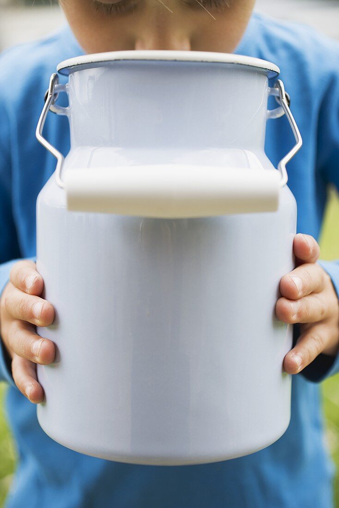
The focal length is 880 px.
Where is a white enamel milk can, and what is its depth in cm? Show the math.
Position in the image: (165, 260)
Edges: (165, 462), (167, 53)
Apparent size = √((167 - 165)² + (462 - 53)²) = 409 px
True size ≈ 21.0 cm
Distance = focal length · true size / apparent size = 880 · 21.0 / 409 = 45.2 cm
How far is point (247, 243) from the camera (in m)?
0.450
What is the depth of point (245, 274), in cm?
45.1
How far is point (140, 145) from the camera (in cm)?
45.3
